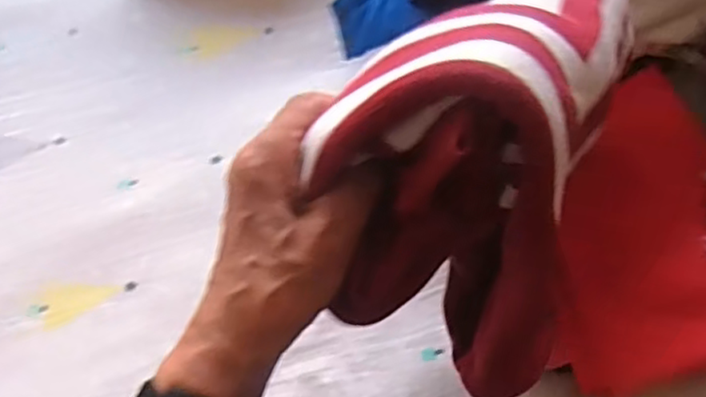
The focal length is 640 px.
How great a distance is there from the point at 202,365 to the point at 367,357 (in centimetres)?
31.1

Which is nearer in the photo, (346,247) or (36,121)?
(346,247)

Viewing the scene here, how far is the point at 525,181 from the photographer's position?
0.884ft

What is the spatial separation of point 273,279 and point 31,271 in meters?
0.488

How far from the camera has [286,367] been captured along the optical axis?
1.909 ft

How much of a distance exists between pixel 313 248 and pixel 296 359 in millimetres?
315

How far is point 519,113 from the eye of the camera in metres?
0.251

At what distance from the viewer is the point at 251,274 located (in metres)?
0.293

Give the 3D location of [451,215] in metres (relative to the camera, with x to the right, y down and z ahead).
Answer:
(0.048, 0.009, 0.301)

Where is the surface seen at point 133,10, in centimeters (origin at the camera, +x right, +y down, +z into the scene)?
(-26.0, -22.2, 84.9)

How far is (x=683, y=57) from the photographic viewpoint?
0.544 metres

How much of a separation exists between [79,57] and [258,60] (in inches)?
8.39

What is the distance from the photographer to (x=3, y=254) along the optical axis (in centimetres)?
70.0

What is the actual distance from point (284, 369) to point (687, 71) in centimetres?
44.2

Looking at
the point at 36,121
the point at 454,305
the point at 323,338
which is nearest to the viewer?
the point at 454,305

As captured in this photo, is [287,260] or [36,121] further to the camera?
[36,121]

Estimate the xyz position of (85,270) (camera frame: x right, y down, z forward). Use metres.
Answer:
(-0.269, 0.077, 0.683)

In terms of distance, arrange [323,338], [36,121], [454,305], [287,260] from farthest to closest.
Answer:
[36,121] > [323,338] > [454,305] > [287,260]

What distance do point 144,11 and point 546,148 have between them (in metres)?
0.703

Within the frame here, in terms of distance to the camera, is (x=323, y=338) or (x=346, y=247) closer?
(x=346, y=247)

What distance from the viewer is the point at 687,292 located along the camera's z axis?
0.441 metres

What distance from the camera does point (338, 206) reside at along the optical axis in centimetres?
30.3

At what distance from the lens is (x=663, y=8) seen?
1.707 ft
